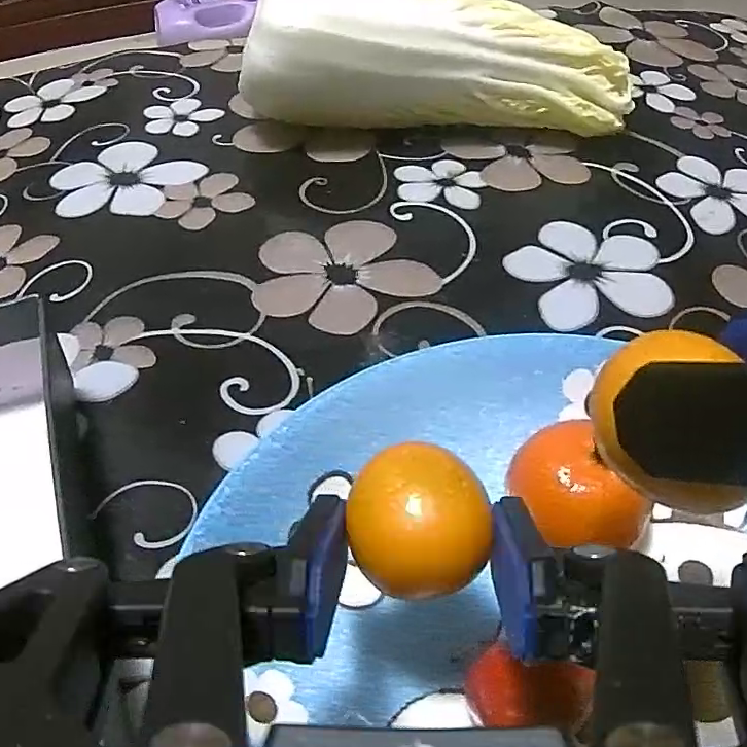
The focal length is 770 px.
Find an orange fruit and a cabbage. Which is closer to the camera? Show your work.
Orange fruit: pixel (419, 514), depth ≈ 14.3 cm
Cabbage: pixel (350, 45), depth ≈ 33.6 cm
Depths: 14.3 < 33.6
Answer: orange fruit
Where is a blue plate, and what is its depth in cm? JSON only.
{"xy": [475, 398], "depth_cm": 22.8}
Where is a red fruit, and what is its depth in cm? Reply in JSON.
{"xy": [510, 690], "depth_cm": 15.9}
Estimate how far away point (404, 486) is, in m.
0.146
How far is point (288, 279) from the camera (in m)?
0.299
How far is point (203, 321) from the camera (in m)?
0.279
